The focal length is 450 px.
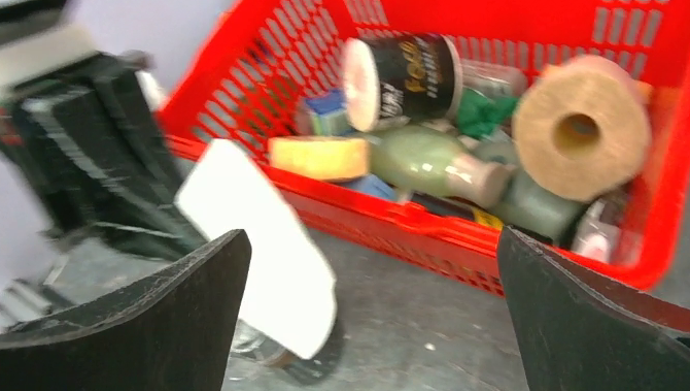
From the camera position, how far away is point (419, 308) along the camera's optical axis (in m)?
0.500

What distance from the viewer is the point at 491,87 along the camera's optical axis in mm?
522

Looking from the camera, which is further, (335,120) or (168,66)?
(168,66)

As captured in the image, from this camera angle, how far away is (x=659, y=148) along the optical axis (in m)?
0.291

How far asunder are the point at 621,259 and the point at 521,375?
0.183 meters

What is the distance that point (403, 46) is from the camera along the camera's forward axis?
459 millimetres

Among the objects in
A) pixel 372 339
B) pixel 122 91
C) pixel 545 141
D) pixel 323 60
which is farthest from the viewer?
pixel 323 60

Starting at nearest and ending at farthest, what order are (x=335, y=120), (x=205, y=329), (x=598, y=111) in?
(x=205, y=329) < (x=598, y=111) < (x=335, y=120)

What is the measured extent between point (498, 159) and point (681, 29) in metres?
0.201

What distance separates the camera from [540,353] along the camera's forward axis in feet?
0.356

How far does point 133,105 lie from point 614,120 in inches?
13.77

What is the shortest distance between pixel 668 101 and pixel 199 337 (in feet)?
1.206

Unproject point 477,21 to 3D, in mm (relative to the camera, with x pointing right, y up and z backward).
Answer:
(153, 200, -495)

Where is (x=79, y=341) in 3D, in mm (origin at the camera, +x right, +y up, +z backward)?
(-39, -22, -69)

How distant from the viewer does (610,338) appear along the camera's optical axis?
7.5 centimetres

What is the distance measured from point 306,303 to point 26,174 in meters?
0.150

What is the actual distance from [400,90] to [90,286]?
23.13 inches

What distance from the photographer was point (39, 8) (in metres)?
0.188

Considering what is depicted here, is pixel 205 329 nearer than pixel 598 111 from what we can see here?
Yes

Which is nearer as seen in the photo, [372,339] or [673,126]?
[673,126]

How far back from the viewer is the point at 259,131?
0.554 m

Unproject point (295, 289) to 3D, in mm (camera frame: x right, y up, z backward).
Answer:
(-25, -49, -236)

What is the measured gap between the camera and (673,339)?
0.195 ft
